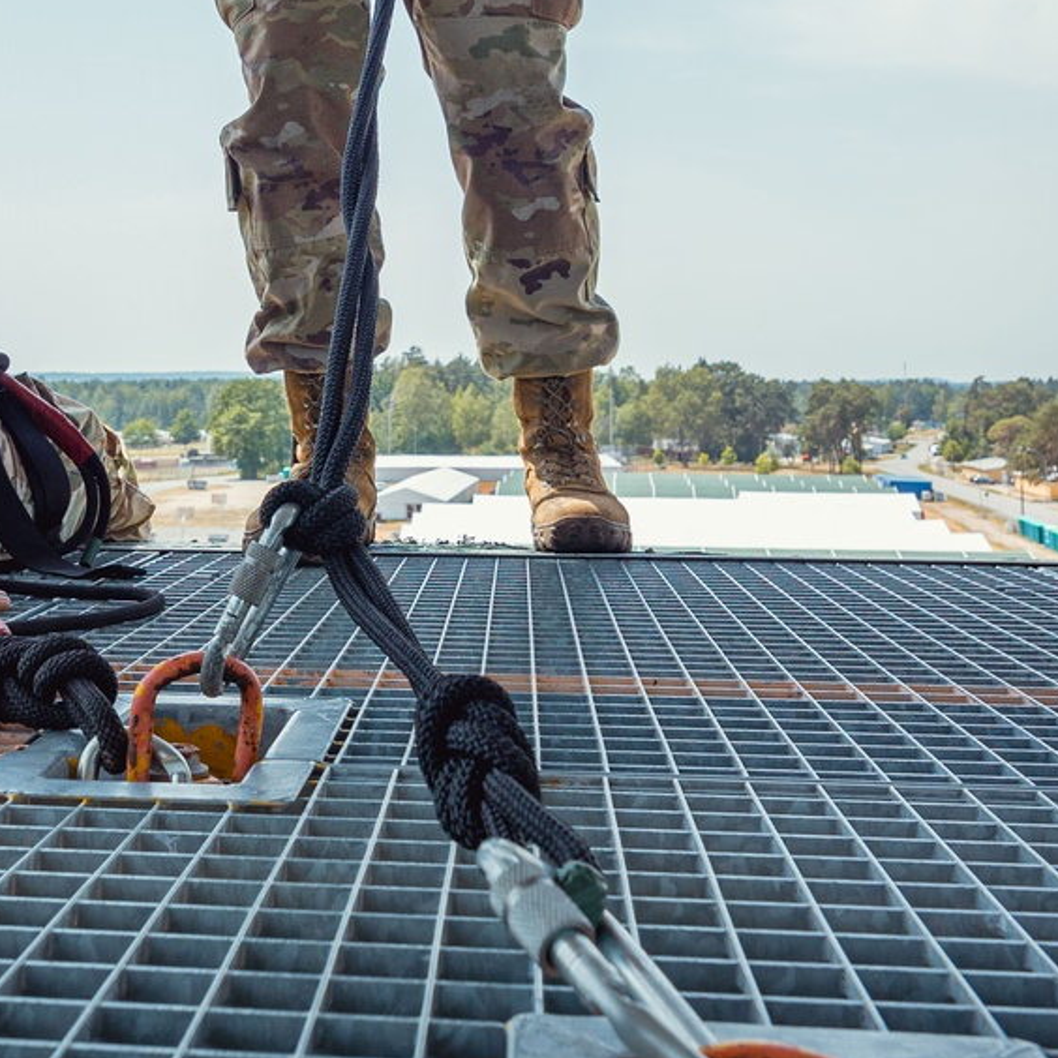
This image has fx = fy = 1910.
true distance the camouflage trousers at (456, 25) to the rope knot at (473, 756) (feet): 4.8
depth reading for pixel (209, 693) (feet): 3.4
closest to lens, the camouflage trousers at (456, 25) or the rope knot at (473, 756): rope knot
